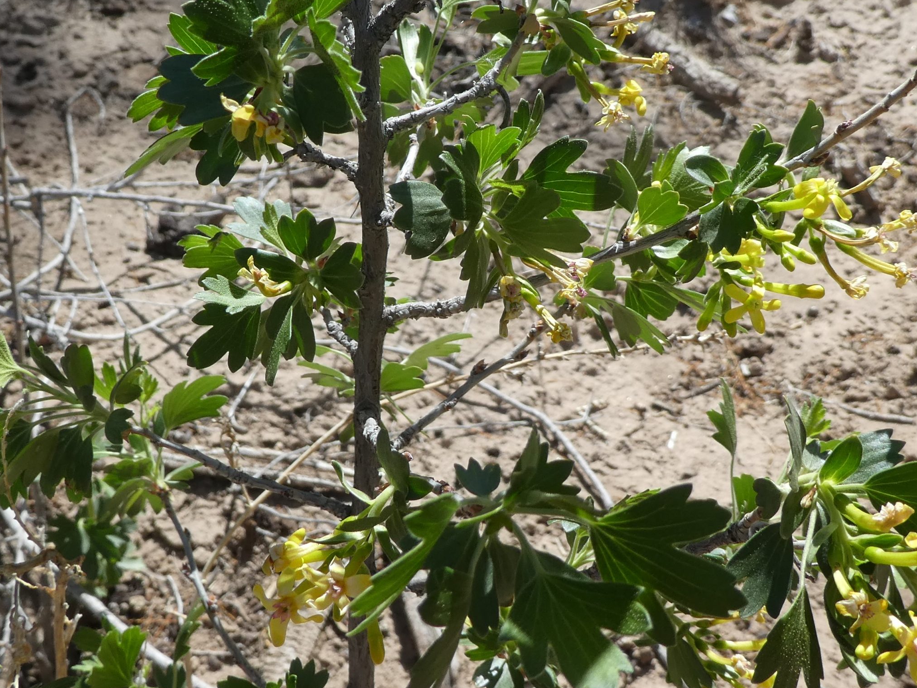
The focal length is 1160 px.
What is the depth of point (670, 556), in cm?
28.6
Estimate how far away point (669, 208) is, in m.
0.34
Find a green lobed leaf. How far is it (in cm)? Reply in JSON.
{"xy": [659, 552], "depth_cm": 28.7}
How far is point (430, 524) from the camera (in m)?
0.28
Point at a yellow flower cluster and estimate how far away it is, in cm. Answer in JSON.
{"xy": [316, 585], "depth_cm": 30.1}
